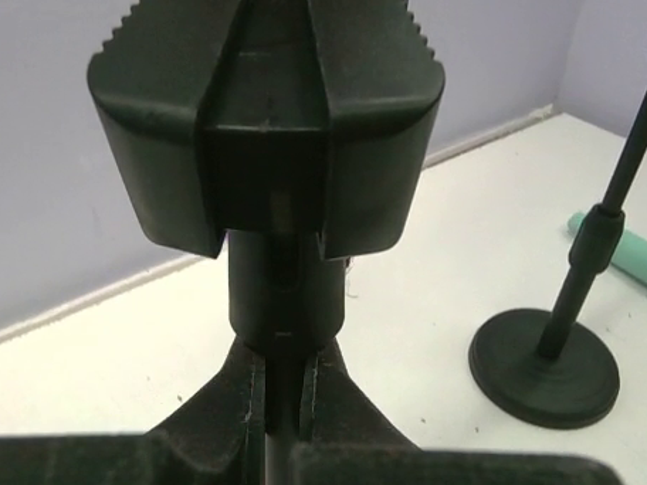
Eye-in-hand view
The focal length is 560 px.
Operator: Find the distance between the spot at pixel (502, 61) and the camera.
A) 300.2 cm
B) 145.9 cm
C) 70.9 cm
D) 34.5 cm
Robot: C
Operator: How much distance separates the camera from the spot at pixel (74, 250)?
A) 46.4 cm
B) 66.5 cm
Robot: A
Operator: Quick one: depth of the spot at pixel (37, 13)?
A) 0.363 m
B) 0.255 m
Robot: A
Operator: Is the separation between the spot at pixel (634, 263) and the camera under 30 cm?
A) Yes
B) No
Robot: B
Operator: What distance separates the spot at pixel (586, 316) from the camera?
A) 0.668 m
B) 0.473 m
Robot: B
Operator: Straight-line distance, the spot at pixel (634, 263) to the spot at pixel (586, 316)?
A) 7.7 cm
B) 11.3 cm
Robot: A
